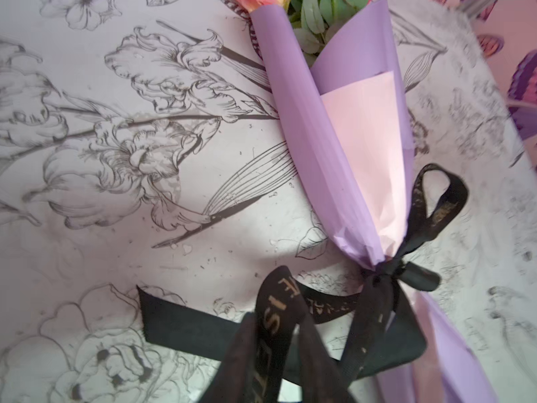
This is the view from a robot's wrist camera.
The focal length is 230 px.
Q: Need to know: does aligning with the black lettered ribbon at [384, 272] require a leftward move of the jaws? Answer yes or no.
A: no
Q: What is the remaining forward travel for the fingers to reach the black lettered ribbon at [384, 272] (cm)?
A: 7.8 centimeters
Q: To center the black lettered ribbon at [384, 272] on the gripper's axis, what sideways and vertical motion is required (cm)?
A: right by 9.2 centimeters, down by 4.8 centimeters
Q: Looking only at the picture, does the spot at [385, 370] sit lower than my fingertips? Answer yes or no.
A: yes
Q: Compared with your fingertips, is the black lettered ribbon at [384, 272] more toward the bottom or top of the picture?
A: top
